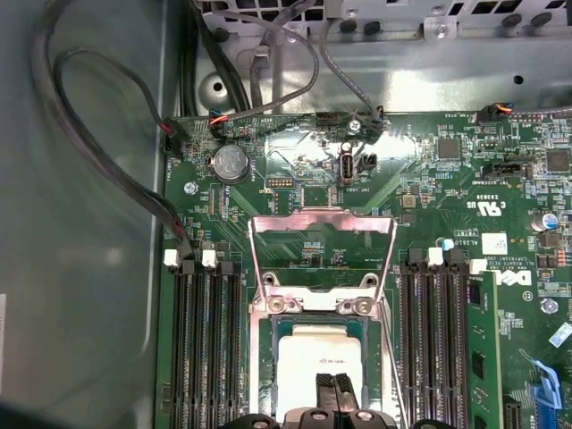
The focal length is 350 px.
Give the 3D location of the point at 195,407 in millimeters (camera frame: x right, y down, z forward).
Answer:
(-50, 102, 191)

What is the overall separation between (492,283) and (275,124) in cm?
14.0

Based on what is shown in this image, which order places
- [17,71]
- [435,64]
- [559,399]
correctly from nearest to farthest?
[17,71], [559,399], [435,64]

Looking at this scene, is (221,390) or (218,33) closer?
(221,390)

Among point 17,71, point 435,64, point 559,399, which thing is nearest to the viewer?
point 17,71

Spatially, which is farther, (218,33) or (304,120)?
(218,33)

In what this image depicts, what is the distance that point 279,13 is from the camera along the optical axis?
0.693 ft

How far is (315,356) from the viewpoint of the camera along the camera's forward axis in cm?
18.3

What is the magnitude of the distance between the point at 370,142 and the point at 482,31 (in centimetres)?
10.6

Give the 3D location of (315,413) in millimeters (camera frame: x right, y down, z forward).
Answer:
(9, 59, 106)

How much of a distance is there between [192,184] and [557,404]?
216 millimetres

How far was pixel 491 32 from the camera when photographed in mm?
218

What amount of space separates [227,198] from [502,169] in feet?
0.497

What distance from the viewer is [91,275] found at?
145mm

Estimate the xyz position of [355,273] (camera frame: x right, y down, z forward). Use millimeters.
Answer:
(38, 30, 194)

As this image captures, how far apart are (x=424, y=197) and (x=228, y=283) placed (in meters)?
0.119

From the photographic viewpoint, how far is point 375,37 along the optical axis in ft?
0.731

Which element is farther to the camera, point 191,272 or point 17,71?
point 191,272

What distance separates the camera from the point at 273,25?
0.213 meters

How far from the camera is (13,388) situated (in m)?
0.106

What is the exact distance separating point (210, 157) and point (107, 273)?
0.082 metres

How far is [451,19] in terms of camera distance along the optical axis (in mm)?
214

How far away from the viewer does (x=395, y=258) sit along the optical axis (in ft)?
0.634
